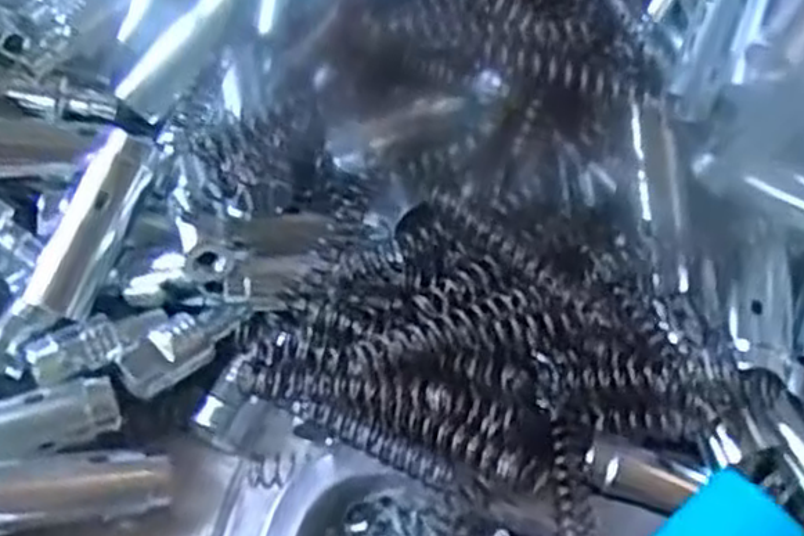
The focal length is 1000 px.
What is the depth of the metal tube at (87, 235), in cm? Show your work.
Edge pixels: (138, 136), (47, 313)
Physical size ≈ 7.3 cm
Size in pixels = √((138 - 47)² + (313 - 136)²) = 199 px
Depth = focal length · physical size / size in pixels = 1000 · 7.3 / 199 = 36.7 cm
